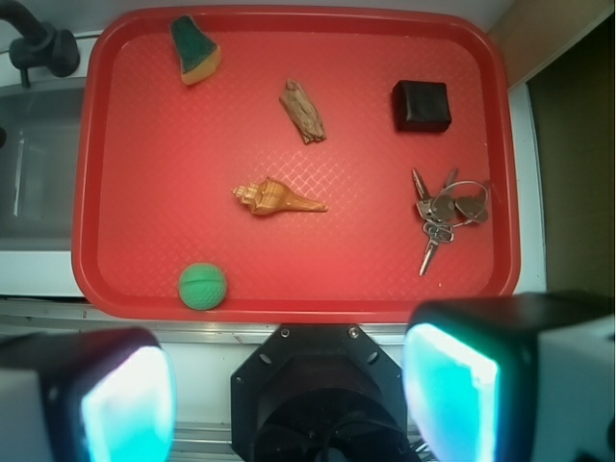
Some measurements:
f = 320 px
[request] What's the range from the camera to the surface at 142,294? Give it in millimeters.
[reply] About 288 mm.
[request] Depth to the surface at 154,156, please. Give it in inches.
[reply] About 12 in.
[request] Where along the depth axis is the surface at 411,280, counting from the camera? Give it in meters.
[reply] About 0.29 m.
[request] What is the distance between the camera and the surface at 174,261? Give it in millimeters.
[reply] About 289 mm.
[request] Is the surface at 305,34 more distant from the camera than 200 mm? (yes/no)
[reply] Yes.
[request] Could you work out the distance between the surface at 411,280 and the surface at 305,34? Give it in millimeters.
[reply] About 264 mm.
